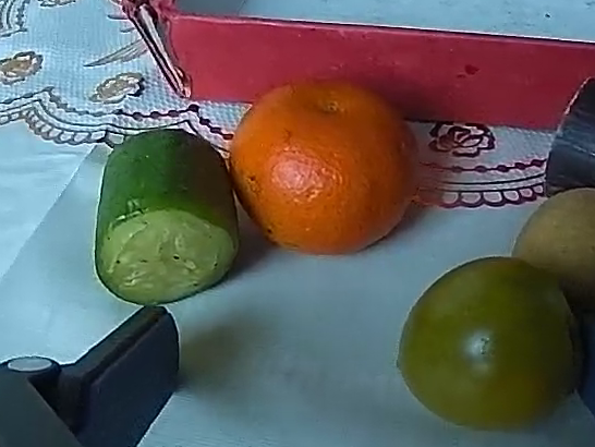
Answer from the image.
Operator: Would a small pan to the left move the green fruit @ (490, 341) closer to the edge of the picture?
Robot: Yes
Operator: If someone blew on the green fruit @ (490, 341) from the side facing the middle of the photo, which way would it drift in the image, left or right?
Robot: Right
